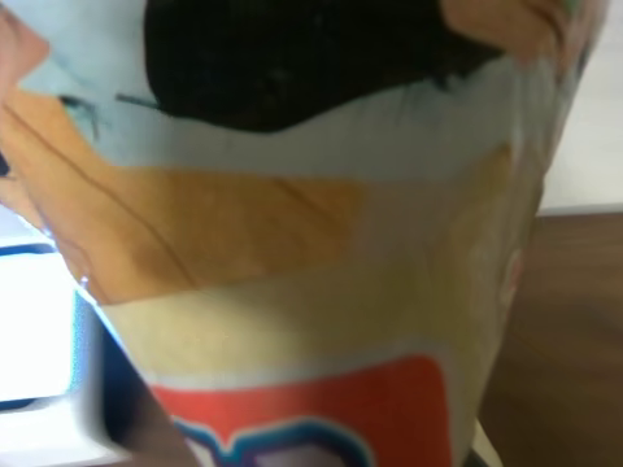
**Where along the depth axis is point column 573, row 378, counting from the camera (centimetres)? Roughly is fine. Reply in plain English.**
The depth of point column 573, row 378 is 25 cm.

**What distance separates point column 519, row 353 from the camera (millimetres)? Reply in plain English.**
From the lens, point column 519, row 353 is about 261 mm away.

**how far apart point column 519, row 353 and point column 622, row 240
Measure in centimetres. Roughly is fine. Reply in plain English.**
Going straight from point column 519, row 353 to point column 622, row 240 covers 12 cm.

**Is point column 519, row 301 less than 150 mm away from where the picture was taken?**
no

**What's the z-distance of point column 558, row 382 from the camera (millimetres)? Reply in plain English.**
The camera is separated from point column 558, row 382 by 250 mm.

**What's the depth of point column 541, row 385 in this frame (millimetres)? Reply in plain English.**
The z-distance from the camera to point column 541, row 385 is 250 mm.

